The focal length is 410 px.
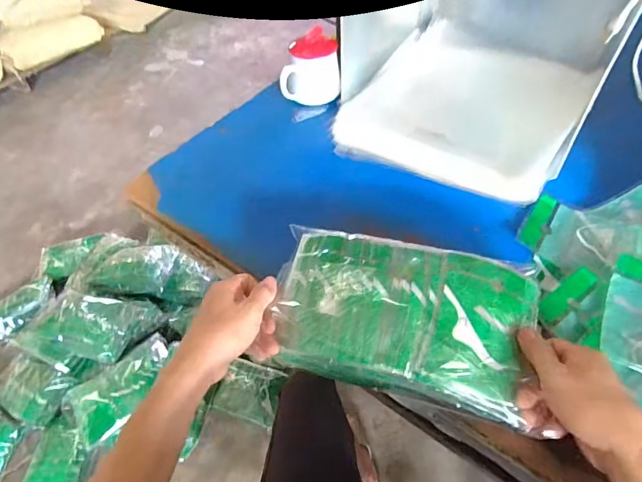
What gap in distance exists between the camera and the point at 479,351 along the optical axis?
14.86 inches

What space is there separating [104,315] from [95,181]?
2.605ft

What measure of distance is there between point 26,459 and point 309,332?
1120 mm

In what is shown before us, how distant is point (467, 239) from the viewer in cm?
53.9

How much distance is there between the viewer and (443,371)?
0.370m

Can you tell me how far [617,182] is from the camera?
0.552m

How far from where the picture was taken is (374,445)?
1.066 meters

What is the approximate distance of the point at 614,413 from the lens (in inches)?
12.18

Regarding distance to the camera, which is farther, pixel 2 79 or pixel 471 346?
pixel 2 79

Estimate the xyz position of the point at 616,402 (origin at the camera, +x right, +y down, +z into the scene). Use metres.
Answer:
(0.225, 0.123, 0.314)

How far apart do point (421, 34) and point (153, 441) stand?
83.3 cm

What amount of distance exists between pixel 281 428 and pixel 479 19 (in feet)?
2.664

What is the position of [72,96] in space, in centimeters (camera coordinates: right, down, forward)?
(-127.0, -73.9, 211.1)

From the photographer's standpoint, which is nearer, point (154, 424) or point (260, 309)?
point (154, 424)

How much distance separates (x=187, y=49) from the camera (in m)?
2.435

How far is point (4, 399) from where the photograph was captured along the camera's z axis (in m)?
1.135

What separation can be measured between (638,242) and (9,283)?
5.705 feet

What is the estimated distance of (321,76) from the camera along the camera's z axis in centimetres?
71.1

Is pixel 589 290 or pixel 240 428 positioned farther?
pixel 240 428

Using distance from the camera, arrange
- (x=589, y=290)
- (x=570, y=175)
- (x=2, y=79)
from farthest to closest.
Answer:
(x=2, y=79) > (x=570, y=175) > (x=589, y=290)

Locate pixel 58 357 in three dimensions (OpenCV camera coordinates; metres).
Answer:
(-0.701, 0.312, 1.104)

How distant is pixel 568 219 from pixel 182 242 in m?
0.524

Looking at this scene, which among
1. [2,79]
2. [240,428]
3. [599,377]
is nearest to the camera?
[599,377]
